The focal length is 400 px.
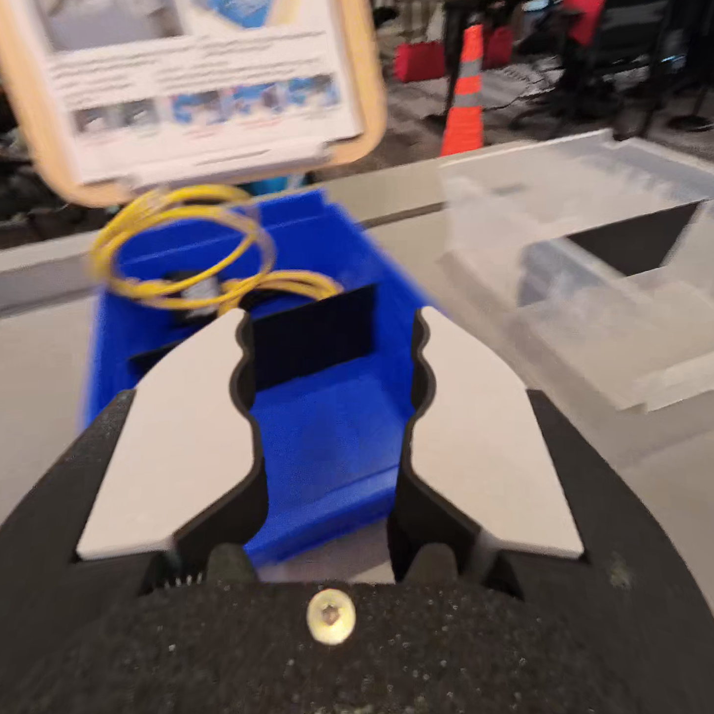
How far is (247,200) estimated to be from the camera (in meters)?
0.287

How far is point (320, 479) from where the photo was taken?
0.287 m

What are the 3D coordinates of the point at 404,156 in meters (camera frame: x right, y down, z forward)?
(0.296, -1.290, 2.510)

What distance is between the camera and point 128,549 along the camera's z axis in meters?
0.060

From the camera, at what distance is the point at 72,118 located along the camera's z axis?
0.342 m

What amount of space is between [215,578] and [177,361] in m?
0.056

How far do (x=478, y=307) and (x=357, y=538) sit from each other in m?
0.259

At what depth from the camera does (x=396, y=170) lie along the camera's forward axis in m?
0.676

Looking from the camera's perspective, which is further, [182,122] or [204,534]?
[182,122]

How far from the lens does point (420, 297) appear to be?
26.6cm

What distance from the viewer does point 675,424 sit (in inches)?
12.24

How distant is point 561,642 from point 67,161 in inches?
18.53

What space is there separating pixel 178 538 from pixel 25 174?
3254 millimetres

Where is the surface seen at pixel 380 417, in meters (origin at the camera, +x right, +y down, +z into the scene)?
(0.018, 0.048, 0.322)

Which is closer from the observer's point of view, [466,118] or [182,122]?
[182,122]

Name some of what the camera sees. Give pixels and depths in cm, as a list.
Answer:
- blue bin (325, 431): 31.4 cm

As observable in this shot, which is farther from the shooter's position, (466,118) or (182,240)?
(466,118)

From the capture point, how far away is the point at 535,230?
32.7 centimetres
